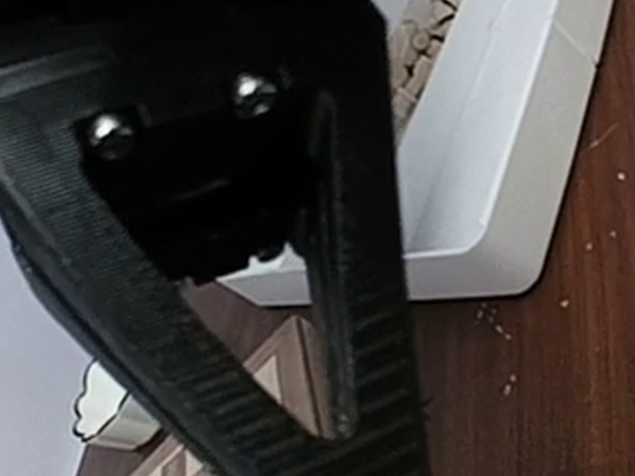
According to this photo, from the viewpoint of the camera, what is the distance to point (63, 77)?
9.2cm

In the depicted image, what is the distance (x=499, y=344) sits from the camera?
314 millimetres

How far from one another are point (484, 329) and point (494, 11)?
24.3 centimetres

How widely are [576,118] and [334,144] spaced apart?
26.9 cm

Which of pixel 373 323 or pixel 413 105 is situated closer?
pixel 373 323

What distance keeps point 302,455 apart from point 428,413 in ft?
0.825

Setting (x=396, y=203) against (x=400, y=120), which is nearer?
(x=396, y=203)

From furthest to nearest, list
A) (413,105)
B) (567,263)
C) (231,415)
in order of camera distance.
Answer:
1. (413,105)
2. (567,263)
3. (231,415)

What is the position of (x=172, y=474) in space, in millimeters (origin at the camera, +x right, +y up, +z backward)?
(-94, -152, -441)

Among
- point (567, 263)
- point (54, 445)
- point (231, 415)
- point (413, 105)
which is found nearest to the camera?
point (231, 415)

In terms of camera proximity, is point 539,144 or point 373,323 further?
point 539,144

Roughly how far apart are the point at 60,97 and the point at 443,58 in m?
0.374

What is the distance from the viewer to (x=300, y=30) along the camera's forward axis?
106mm

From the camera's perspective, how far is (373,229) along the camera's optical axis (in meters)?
0.099

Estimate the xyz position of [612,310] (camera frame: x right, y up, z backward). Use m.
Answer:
(0.117, -0.031, -0.269)

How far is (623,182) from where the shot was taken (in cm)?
30.0

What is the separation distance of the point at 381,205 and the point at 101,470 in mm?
601

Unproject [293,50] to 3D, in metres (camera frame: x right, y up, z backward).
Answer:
(-0.004, 0.028, -0.105)

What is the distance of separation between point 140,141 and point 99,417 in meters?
0.556

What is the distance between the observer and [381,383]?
0.092 m

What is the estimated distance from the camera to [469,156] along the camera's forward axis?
0.407 m

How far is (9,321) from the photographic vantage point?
2.348ft

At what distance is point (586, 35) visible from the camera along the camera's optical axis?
0.350 metres
